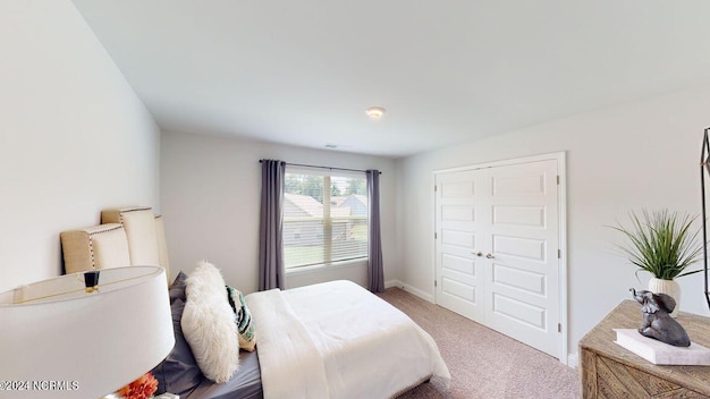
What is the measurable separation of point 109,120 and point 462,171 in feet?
11.3

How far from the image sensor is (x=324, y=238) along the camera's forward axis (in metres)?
4.02

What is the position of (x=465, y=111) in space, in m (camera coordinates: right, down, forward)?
(0.99, -0.78, 2.27)

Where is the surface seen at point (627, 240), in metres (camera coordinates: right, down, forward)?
(2.25, 0.34, 2.09)

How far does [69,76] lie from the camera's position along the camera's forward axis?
1029 millimetres

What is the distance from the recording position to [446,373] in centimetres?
201

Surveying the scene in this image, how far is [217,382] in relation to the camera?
1.41 m

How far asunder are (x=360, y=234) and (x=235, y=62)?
3246mm

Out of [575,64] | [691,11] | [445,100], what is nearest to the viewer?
[691,11]

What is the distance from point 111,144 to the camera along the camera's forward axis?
4.82 feet

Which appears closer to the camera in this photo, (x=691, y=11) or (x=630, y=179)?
(x=691, y=11)

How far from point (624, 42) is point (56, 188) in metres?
2.62

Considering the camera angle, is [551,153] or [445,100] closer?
[445,100]

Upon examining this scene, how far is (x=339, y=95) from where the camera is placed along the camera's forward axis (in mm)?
1950

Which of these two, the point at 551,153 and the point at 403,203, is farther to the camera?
the point at 403,203

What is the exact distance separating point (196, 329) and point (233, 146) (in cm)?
242

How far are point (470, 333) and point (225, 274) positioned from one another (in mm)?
3038

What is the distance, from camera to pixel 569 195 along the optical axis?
7.96ft

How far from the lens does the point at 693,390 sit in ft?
3.22

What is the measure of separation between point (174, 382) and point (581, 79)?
2.99 metres

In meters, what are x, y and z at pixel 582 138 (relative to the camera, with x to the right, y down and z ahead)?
(2.09, -0.56, 2.34)

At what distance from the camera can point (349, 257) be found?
13.9 ft

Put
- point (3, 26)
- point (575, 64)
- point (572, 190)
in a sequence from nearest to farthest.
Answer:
point (3, 26), point (575, 64), point (572, 190)
